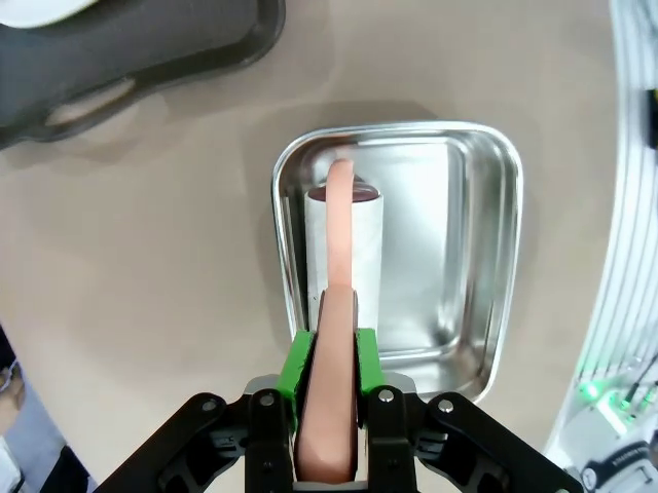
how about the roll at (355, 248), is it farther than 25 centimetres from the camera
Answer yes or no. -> no
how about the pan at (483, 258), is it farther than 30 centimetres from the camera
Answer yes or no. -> no
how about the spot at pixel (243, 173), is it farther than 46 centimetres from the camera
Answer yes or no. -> no
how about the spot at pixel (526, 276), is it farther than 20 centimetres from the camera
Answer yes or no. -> yes
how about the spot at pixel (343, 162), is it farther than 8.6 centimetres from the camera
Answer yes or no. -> yes
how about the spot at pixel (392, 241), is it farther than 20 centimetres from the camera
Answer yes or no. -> yes
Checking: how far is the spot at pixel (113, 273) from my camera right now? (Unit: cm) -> 26.2
